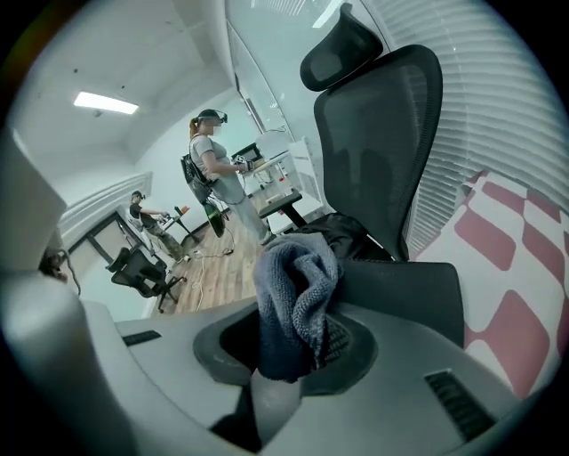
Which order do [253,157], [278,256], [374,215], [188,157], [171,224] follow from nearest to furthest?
1. [278,256]
2. [374,215]
3. [188,157]
4. [253,157]
5. [171,224]

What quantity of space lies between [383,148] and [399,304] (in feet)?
1.141

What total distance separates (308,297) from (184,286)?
7.633 feet

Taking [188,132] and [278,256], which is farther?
[188,132]

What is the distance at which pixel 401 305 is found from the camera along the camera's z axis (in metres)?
0.076

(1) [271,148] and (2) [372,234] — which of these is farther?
(1) [271,148]

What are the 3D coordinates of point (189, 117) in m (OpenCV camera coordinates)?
(-2.115, -2.442, 2.063)

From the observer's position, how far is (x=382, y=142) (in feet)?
0.825

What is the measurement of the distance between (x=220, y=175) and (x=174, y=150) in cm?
274.2

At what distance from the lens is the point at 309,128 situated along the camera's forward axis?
0.793 m

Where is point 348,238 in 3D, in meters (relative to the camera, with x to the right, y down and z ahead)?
(0.242, 0.039, 0.485)

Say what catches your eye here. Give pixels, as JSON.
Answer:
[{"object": "cloth", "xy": [297, 298]}, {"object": "notebook", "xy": [417, 285]}]

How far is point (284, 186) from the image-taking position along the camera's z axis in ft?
3.213

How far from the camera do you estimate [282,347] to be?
72 millimetres

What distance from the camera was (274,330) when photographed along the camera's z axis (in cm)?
7.4

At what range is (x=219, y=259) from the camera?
1771 mm

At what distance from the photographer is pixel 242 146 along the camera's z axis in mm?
2652

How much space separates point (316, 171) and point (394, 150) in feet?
1.818
